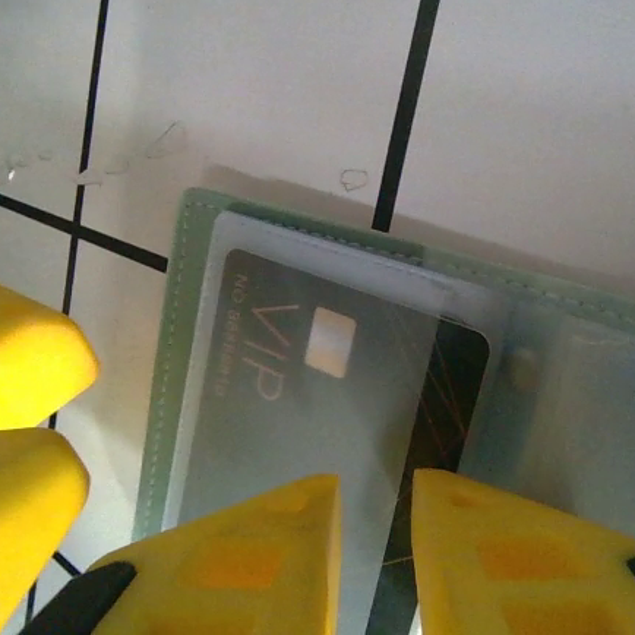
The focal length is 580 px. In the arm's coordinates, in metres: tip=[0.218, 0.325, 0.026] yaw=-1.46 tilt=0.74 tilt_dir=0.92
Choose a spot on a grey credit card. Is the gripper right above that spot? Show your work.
Grey credit card: pixel (329, 378)
Spot straight below the gripper: (389, 496)
Error right in the picture ≈ -0.011 m
Error up in the picture ≈ 0.019 m
Picture right, in the arm's axes = (cos(yaw), sin(yaw)) = (cos(-1.46), sin(-1.46)) = (0.111, -0.994)
Picture up, in the arm's axes = (-sin(yaw), cos(yaw)) = (0.994, 0.111)
Move = error right × picture right + error up × picture up = -0.011 × (0.111, -0.994) + 0.019 × (0.994, 0.111) = (0.018, 0.013) m
Goal = tip + move = (0.218, 0.325) + (0.018, 0.013) = (0.236, 0.338) m
Distance to move = √(0.018² + 0.013²) = 0.022 m
Lined up (within 0.02 m)? 0.022 ≥ 0.02, so no
